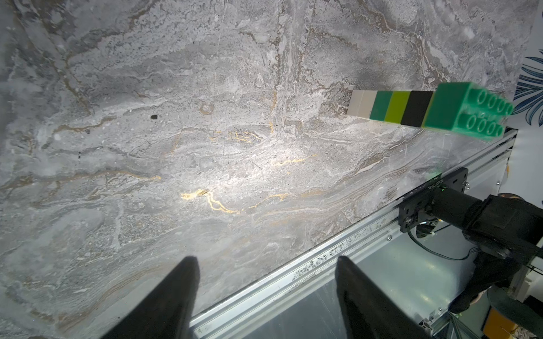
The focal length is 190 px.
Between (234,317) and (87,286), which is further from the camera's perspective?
(234,317)

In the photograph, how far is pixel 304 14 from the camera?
0.203 meters

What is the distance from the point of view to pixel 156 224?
0.211 metres

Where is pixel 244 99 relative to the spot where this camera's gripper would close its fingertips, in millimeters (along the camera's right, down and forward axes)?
(-26, -114, 111)

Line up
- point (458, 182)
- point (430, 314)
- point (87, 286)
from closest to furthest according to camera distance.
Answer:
point (87, 286) → point (458, 182) → point (430, 314)

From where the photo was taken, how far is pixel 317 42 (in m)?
0.217

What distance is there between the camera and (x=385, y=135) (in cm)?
30.3

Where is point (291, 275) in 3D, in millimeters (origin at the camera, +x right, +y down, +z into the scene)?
(40, 180, 319)

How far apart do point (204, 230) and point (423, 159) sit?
0.403 metres

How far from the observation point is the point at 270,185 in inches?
9.87

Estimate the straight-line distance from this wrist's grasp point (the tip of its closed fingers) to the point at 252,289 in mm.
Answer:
242

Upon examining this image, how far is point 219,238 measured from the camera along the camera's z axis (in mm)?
246

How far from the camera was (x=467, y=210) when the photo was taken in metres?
0.343

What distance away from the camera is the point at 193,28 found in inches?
6.75

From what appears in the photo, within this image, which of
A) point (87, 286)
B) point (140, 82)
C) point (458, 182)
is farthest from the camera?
point (458, 182)

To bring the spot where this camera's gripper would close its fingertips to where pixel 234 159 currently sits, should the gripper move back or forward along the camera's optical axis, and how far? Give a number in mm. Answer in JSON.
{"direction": "forward", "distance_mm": 127}

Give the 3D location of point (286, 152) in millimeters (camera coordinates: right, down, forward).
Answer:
(24, -11, 245)

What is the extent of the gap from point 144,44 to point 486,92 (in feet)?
0.849

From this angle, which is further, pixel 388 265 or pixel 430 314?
pixel 430 314

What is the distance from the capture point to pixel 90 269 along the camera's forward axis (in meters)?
0.200

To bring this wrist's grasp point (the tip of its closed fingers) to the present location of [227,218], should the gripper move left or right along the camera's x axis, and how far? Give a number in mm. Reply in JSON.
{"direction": "left", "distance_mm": 51}

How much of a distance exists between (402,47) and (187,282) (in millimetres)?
348

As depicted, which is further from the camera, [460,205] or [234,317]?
[460,205]

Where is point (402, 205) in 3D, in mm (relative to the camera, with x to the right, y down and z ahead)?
(266, 81, 374)

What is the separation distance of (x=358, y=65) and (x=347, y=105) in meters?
0.048

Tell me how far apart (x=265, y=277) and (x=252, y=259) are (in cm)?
4.7
